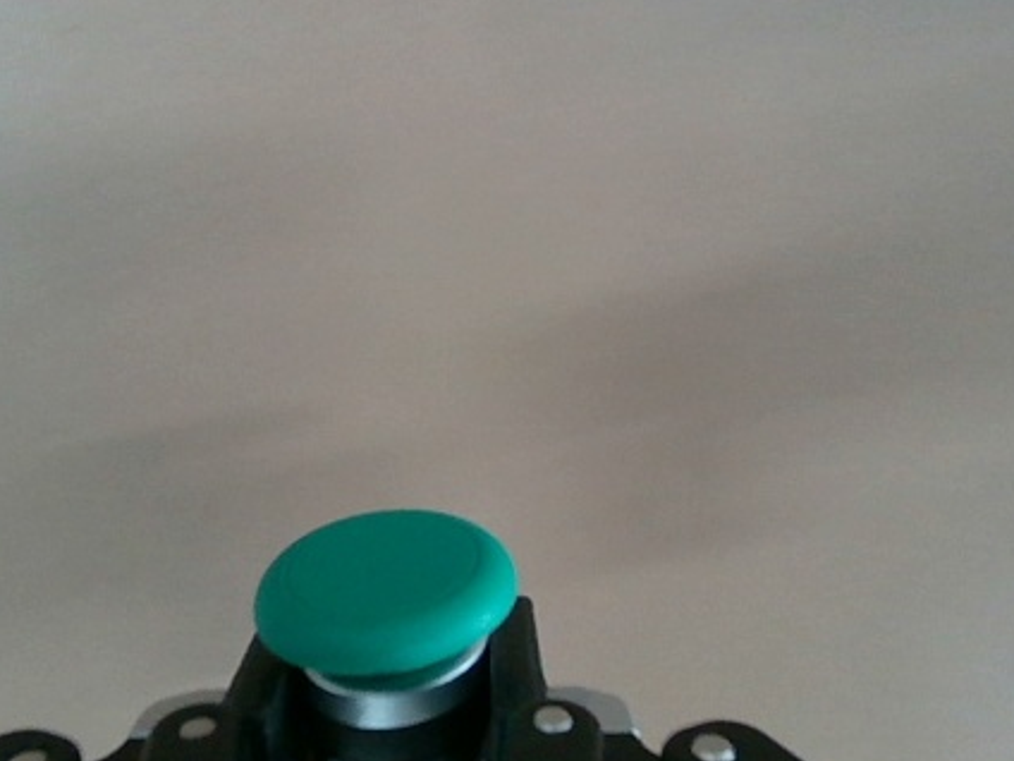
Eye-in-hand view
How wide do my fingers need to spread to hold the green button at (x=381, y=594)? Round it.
4 cm
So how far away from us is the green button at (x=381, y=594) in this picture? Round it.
13 cm
